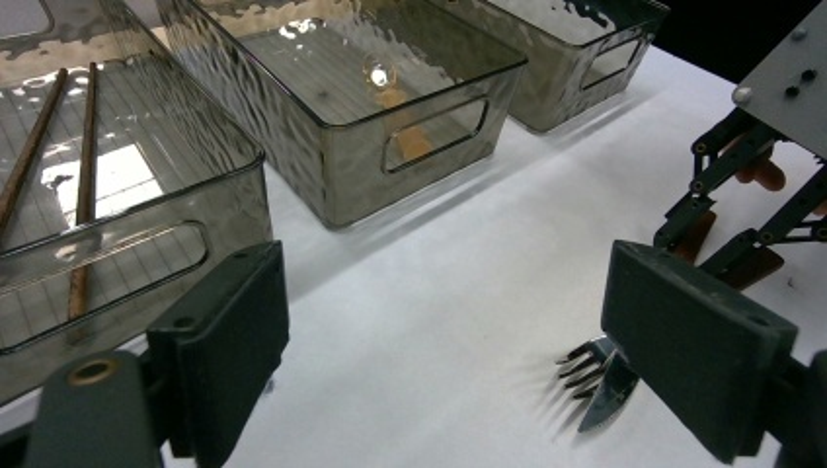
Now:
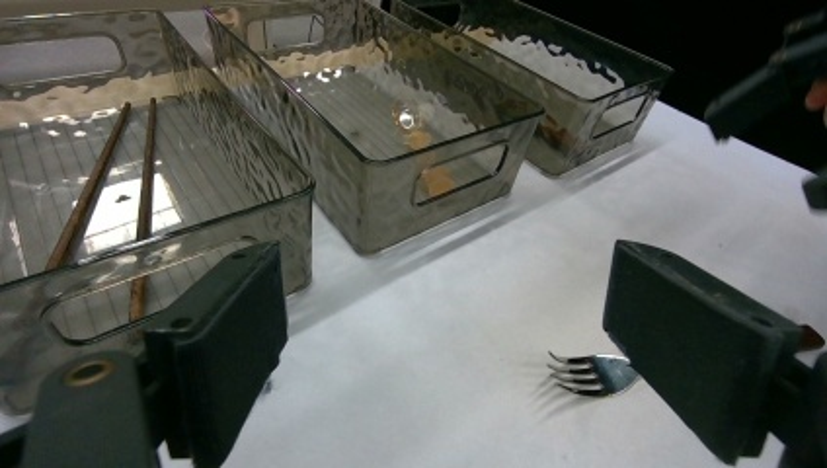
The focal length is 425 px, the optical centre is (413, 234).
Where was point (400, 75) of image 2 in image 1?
[371, 26]
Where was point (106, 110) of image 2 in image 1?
[39, 78]
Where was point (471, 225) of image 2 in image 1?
[451, 190]
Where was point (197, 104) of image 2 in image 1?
[141, 68]
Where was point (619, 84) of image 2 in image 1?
[610, 28]
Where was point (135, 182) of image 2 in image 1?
[75, 160]
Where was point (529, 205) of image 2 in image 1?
[514, 166]
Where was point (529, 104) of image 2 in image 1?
[511, 53]
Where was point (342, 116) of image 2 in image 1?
[308, 75]
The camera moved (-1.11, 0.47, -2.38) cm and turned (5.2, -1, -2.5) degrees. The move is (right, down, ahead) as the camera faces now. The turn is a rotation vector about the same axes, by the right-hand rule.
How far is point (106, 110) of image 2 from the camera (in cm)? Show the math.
Same point in image 1: (39, 78)
Lens distortion: small
Without the rotation = (39, 78) rotated by (-5.2, 1, 2.5) degrees = (69, 107)
Disparity in x = 69 - 106 = -37 px
Pixels from centre = 69 - 413 = -344 px
Depth = (focal length · move right - pixels from centre · move ahead) / disparity = (425 · (-1.11) - (-344) · (-2.38)) / (-37) = (-471.75 - 818.72) / (-37) = -1290.47 / (-37) = 34.9 cm
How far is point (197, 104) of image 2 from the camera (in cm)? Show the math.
Same point in image 1: (141, 68)
Lens distortion: small
Without the rotation = (141, 68) rotated by (-5.2, 1, 2.5) degrees = (166, 102)
Disparity in x = 166 - 197 = -31 px
Pixels from centre = 166 - 413 = -247 px
Depth = (focal length · move right - pixels from centre · move ahead) / disparity = (425 · (-1.11) - (-247) · (-2.38)) / (-31) = (-471.75 - 587.86) / (-31) = -1059.61 / (-31) = 34.2 cm
